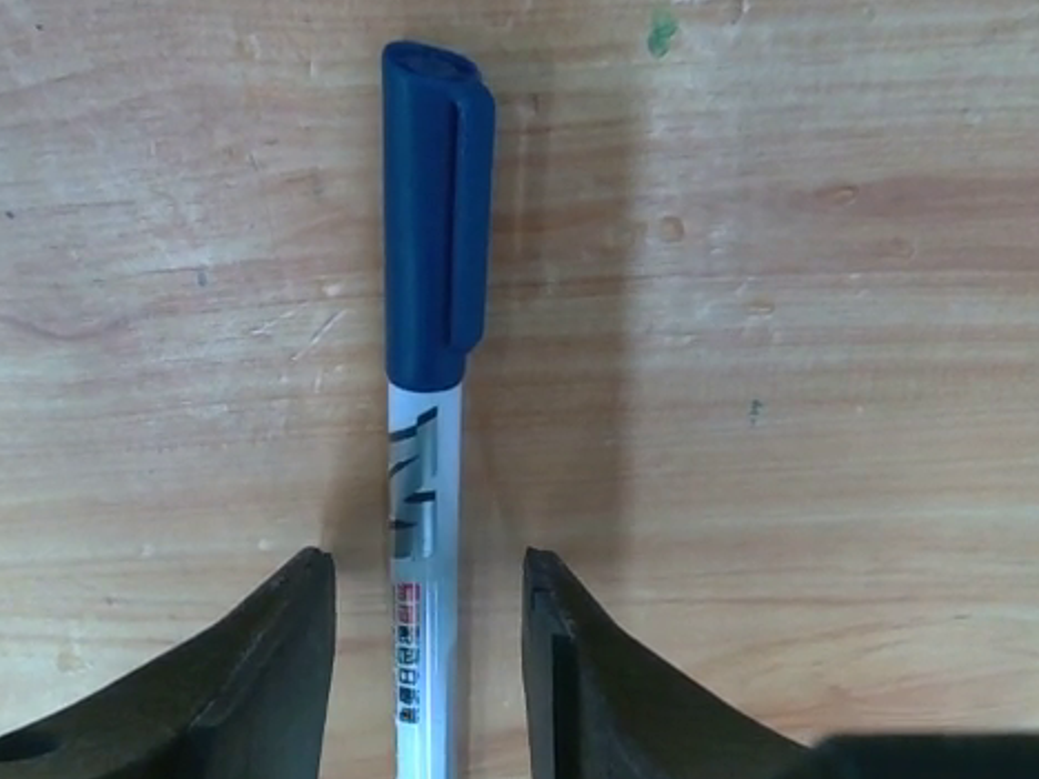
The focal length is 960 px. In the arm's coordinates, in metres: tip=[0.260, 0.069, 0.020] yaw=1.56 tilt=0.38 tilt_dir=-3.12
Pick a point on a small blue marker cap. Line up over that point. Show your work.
Small blue marker cap: pixel (438, 103)
Going straight down, the gripper lands at: (428, 573)
Error right in the image ≈ 0.003 m
Error up in the image ≈ 0.071 m
Image right, in the arm's axes = (cos(yaw), sin(yaw)) = (cos(1.56), sin(1.56)) = (0.011, 1.000)
Image up, in the arm's axes = (-sin(yaw), cos(yaw)) = (-1.000, 0.011)
Move = error right · image right + error up · image up = 0.003 · (0.011, 1.000) + 0.071 · (-1.000, 0.011) = (-0.071, 0.004) m
New position = tip + move = (0.260, 0.069) + (-0.071, 0.004) = (0.189, 0.073) m
Length of the move = √((-0.071)² + 0.004²) = 0.071 m
Lined up before moving (within 0.02 m)? 0.071 ≥ 0.02, so no
